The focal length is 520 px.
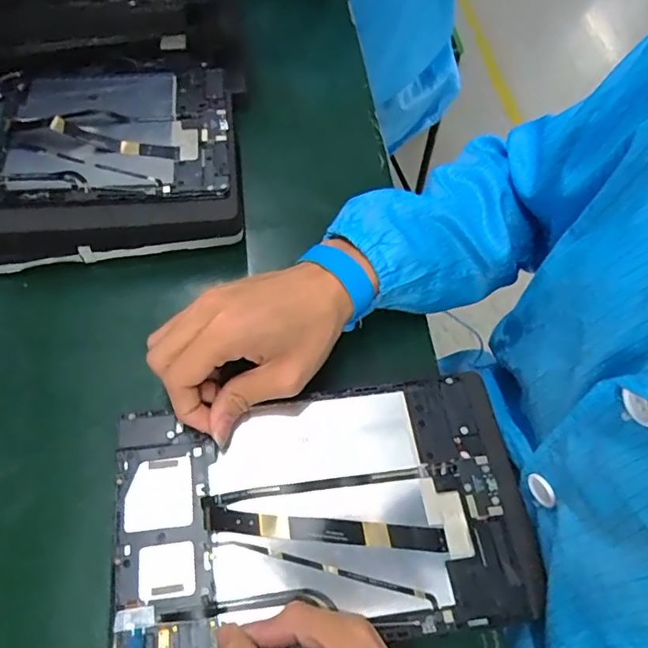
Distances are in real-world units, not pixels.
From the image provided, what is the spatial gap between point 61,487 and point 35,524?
2.8cm

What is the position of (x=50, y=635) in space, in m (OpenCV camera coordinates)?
(-0.170, 0.193, 0.315)

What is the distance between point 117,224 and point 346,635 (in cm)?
31.4

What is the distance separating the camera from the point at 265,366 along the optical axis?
1.104 ft

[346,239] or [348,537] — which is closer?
[348,537]

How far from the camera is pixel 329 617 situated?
29.1 cm

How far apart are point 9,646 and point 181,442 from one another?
0.16 metres

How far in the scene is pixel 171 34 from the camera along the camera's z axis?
17.99 inches

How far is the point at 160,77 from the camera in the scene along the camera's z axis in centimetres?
46.6

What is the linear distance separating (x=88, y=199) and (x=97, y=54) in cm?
15.9

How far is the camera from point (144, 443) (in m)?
0.34

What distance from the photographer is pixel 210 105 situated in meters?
0.45

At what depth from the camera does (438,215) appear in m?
0.38

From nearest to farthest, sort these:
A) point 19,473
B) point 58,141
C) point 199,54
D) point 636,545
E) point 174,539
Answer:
1. point 636,545
2. point 174,539
3. point 19,473
4. point 58,141
5. point 199,54

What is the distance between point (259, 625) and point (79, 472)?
0.17 meters

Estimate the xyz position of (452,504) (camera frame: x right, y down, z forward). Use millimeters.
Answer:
(80, 113, 337)

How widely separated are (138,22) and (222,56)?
0.08m

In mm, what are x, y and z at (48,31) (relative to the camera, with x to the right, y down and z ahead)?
(-237, -251, 422)

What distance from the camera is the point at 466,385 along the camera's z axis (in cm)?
37.3

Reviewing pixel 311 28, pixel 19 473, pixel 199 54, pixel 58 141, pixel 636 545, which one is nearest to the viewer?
pixel 636 545

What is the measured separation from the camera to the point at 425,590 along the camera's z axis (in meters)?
0.32

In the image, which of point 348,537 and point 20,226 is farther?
point 20,226
